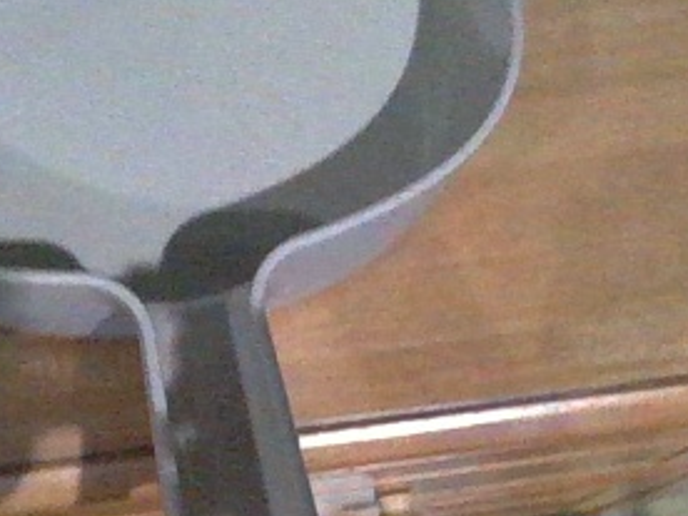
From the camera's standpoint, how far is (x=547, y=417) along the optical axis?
30.7cm

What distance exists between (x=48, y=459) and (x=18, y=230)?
74 mm

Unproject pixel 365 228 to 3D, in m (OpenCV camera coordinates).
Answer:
(0.005, -0.007, 0.250)

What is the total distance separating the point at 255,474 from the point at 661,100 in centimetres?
22.2

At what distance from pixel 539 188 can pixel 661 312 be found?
56 millimetres

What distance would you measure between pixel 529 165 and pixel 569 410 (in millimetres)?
84

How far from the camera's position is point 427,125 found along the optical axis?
332mm

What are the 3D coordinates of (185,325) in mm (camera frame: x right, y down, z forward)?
(-37, 16, 230)

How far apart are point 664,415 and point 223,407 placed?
0.542ft

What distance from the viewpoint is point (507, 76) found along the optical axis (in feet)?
0.914

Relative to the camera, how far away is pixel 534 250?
32.9 cm

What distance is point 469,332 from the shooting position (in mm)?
313

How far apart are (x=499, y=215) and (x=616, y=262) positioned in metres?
0.040

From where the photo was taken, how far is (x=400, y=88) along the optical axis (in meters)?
0.341

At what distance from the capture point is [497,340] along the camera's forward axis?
31.4 cm

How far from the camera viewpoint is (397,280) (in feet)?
1.043

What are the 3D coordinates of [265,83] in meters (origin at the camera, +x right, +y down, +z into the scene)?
(-0.027, -0.057, 0.338)

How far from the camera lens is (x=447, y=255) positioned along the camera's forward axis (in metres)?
0.324
